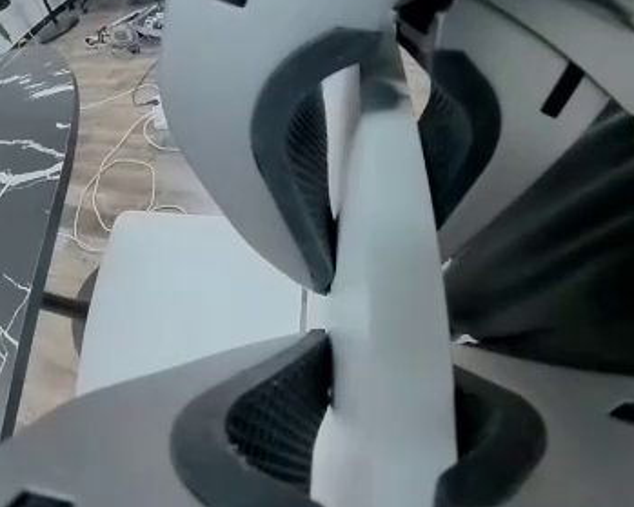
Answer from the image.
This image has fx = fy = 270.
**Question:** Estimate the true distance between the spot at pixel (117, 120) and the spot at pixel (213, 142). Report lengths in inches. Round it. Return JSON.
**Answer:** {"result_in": 58}

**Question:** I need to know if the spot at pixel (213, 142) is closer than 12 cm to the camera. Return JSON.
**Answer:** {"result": true}

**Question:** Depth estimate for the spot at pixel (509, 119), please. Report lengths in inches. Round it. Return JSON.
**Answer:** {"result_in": 3}

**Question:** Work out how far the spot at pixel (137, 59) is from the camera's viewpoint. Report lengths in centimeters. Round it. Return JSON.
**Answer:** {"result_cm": 125}

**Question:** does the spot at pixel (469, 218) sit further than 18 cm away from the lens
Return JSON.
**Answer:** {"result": false}

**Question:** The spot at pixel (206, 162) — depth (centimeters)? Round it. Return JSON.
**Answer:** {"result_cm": 10}

